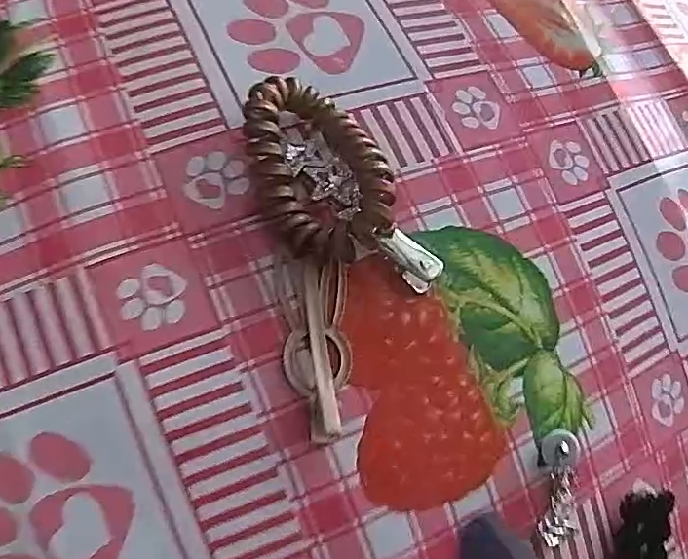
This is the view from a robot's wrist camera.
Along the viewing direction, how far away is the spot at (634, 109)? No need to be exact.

Somewhere near 23 centimetres.

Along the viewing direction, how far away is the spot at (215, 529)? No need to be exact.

Somewhere near 15 centimetres.

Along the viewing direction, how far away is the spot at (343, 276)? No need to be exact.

Somewhere near 18 centimetres.

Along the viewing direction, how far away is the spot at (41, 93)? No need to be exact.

Somewhere near 17 centimetres.

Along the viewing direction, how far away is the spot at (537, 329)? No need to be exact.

Somewhere near 19 centimetres.

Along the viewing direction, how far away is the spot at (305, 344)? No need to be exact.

Somewhere near 17 centimetres.

